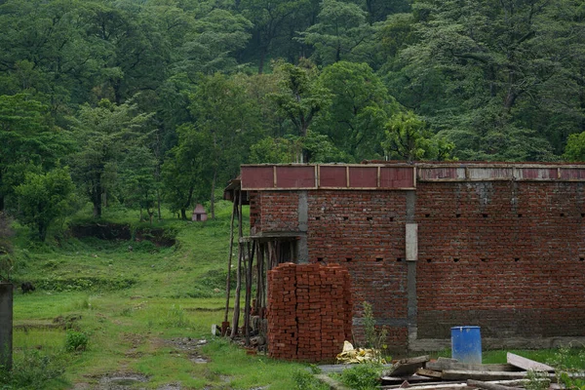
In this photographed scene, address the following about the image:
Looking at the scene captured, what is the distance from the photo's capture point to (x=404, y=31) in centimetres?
7238

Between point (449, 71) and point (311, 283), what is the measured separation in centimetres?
4050

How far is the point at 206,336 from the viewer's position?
88.0 ft

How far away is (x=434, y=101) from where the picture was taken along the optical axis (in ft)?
205

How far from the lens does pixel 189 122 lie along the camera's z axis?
64.2m

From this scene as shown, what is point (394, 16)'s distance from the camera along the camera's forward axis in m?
74.2

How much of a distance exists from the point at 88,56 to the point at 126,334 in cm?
4357

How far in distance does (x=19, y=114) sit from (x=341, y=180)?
101 ft

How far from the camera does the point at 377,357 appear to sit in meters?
19.1

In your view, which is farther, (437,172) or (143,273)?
(143,273)

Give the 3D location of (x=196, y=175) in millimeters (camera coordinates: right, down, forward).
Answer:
(-5632, -1172, 53781)

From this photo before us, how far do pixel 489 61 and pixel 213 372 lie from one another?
124 ft

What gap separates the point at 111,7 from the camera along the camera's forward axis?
73.8 metres

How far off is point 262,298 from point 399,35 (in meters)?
49.5

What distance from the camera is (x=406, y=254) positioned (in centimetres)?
2420

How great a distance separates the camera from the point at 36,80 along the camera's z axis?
60656 mm

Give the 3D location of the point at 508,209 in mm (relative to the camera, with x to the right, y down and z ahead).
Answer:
(5887, 385, 25000)

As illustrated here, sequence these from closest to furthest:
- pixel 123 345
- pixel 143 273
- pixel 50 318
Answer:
pixel 123 345
pixel 50 318
pixel 143 273

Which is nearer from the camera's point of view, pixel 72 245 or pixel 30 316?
pixel 30 316

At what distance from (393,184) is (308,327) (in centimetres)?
554

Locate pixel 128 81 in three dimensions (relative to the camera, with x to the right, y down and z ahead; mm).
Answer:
(-12461, -8616, 69562)

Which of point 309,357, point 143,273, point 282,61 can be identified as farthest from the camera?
point 282,61
